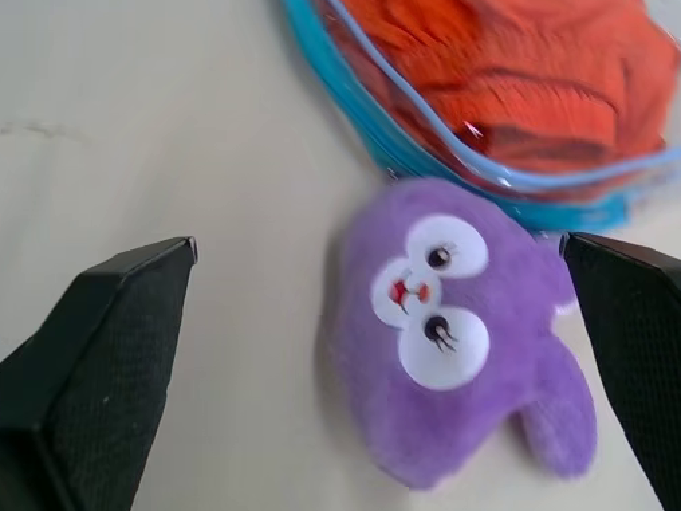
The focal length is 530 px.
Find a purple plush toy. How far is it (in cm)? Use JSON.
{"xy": [448, 349], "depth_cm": 15.0}
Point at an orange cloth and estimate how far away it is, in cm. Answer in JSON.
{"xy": [504, 7], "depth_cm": 24.0}
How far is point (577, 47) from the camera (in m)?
0.232
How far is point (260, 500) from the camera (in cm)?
15.5
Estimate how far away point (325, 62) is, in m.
0.225
